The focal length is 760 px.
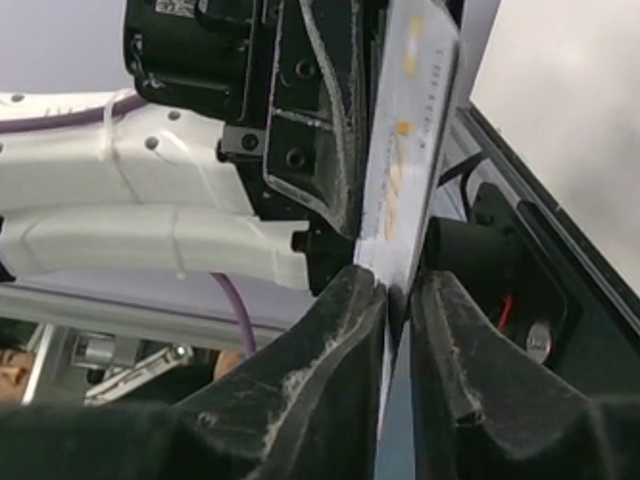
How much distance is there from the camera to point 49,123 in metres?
0.41

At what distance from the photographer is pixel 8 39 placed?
2.310ft

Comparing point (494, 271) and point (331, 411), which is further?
point (494, 271)

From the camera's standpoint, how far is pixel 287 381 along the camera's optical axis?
8.9 cm

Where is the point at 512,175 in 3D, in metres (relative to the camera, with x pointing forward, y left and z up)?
(0.548, -0.143, 0.048)

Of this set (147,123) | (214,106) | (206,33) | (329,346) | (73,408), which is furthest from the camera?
(147,123)

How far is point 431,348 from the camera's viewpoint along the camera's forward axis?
0.10m

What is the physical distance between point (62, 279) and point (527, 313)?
0.46 metres

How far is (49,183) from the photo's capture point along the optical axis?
0.43 meters

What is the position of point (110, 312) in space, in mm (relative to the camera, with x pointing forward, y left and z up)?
(740, 194, -66)

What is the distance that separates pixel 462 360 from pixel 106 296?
690mm

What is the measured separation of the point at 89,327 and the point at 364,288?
2.201 ft

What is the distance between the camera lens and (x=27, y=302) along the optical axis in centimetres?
72.8

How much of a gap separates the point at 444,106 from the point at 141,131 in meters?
0.31

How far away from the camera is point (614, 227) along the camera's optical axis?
0.40m

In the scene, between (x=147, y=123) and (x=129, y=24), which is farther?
(x=147, y=123)

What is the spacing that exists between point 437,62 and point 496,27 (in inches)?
22.51

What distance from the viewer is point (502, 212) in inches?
21.28

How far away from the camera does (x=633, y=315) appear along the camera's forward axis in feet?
1.19

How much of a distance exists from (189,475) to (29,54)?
0.74 metres

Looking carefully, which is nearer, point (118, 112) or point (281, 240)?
point (118, 112)

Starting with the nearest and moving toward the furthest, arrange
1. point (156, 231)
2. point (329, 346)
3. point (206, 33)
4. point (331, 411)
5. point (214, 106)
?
point (331, 411) < point (329, 346) < point (206, 33) < point (214, 106) < point (156, 231)

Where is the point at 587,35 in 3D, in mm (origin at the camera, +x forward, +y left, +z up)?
(469, -174, 133)
